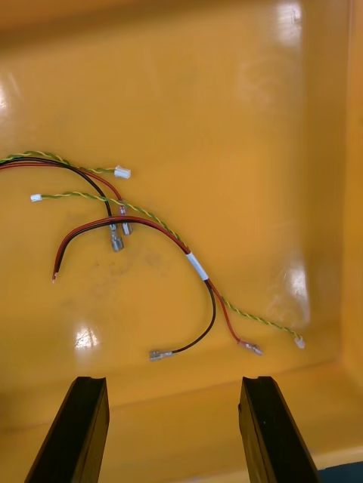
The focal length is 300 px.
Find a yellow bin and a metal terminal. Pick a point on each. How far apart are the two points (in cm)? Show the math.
Yellow bin: at (257, 141), depth ≈ 17.6 cm
Metal terminal: at (116, 242), depth ≈ 18.5 cm
Offset in the image plane ≈ 10.4 cm
Depth offset = 18.5 - 17.6 = 0.9 cm
Straight-line distance = √(offset in the image plane² + depth offset²) = √(10.4² + 0.9²) = 10.4 cm
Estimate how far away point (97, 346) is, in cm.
22.2
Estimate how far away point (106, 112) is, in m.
0.162
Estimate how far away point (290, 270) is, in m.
0.212
